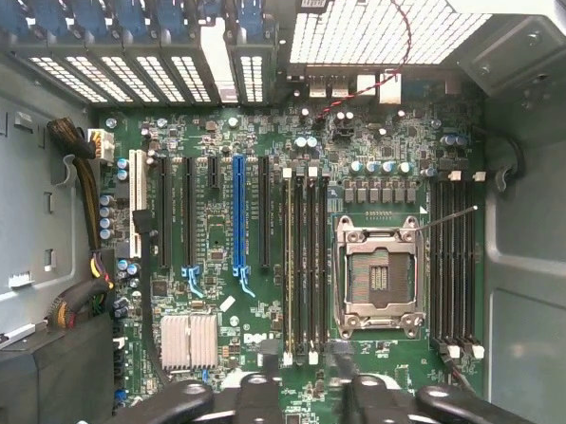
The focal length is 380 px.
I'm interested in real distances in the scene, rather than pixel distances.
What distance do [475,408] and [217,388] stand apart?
0.859 ft

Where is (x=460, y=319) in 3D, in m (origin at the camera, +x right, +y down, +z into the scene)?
(0.150, 0.091, 0.315)

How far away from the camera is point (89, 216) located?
29.8cm

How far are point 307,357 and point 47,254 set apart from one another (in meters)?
0.21

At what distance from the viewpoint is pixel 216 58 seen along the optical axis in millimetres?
224

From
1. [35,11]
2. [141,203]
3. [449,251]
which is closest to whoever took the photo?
[35,11]

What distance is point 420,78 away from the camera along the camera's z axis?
0.997 ft

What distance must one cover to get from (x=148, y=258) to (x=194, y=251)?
0.04 metres

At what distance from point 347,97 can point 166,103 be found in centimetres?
14.5

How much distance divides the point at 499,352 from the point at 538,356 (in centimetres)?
4.6

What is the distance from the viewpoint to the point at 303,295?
12.20 inches

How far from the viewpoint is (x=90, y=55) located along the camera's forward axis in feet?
0.70

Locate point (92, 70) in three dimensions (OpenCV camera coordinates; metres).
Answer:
(-0.121, -0.090, 0.235)

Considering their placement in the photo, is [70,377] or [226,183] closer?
[70,377]

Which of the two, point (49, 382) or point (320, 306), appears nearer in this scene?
point (49, 382)

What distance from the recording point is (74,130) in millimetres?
244

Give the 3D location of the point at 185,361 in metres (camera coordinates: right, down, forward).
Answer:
(-0.079, 0.123, 0.299)

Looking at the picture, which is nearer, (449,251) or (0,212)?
(0,212)

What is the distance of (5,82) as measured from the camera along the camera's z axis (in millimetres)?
209

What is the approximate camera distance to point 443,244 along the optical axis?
31.6cm

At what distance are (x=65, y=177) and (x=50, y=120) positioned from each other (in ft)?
0.13

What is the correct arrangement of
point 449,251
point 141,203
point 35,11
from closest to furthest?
point 35,11 < point 141,203 < point 449,251

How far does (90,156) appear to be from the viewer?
10.34 inches
